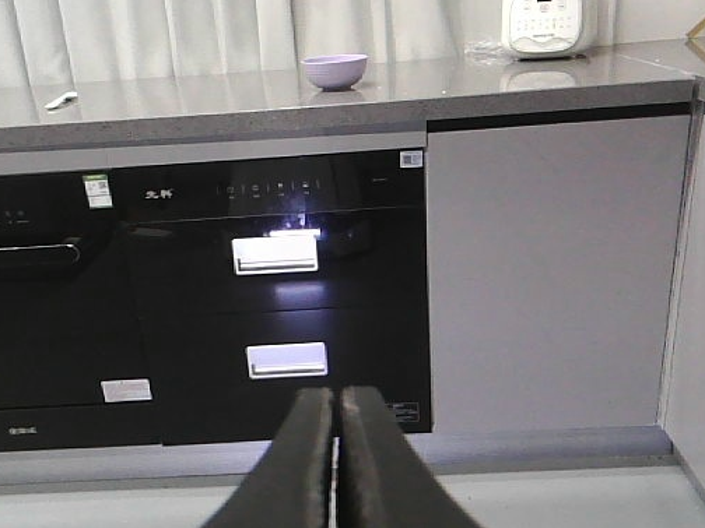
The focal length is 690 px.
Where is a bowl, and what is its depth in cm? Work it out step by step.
Pixel: (332, 71)
Edge pixels: (305, 72), (362, 72)
Size in pixels = 362 - 305 = 57 px
Actual size: about 11.0 cm
Distance from the camera = focal length * actual size / size in pixels = 690 * 11.0 / 57 = 133.2 cm
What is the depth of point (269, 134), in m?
1.232
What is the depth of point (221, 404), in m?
1.471
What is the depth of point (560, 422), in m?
1.459
